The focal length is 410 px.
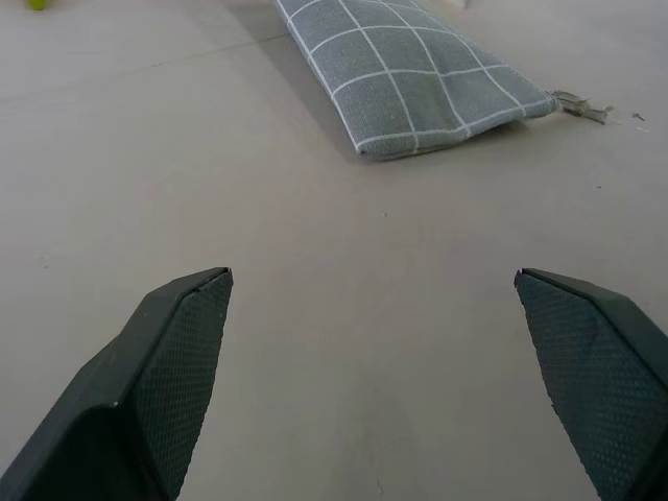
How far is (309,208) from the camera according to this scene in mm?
203

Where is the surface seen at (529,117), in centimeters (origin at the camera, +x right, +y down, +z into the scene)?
(12.4, -8.6, 26.1)

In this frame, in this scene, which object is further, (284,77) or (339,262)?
(284,77)

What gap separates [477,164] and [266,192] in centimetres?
11.8

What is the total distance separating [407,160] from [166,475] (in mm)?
199

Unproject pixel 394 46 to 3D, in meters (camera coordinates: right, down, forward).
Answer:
(0.038, -0.132, 0.263)

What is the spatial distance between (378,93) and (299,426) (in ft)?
0.637

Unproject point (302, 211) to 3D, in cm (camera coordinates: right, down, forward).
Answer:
(-1.6, -2.0, 20.1)

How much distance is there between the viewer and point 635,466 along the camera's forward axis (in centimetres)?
6.2

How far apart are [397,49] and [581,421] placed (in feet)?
0.810

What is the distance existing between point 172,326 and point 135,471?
22mm

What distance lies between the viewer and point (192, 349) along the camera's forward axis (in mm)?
75

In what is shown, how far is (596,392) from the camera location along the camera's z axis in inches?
2.82

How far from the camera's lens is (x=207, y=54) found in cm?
29.8

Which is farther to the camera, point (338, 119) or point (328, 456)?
point (338, 119)

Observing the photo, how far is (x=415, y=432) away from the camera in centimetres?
12.6

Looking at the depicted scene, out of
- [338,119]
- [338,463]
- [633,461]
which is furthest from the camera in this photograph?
[338,119]

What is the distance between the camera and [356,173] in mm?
221

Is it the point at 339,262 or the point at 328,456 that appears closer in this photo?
the point at 328,456

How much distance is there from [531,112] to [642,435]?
0.243 metres

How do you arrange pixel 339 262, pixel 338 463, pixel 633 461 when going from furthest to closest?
pixel 339 262
pixel 338 463
pixel 633 461

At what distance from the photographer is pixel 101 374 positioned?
60 millimetres

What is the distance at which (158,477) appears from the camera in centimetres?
6.3
